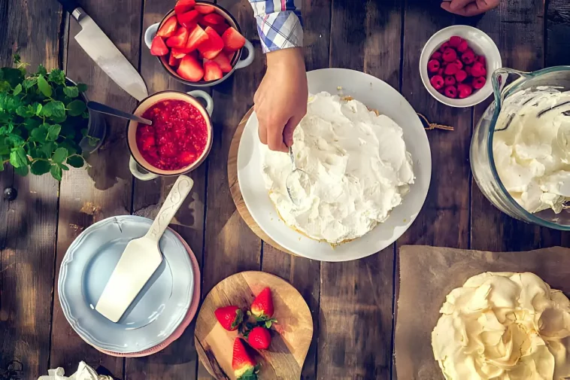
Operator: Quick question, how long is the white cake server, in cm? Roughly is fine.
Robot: 24
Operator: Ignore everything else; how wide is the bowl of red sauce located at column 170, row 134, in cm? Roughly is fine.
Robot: 13
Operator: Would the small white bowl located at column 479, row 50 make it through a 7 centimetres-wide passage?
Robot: No
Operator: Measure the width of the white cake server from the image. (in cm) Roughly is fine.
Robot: 5
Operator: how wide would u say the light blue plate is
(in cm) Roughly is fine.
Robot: 21
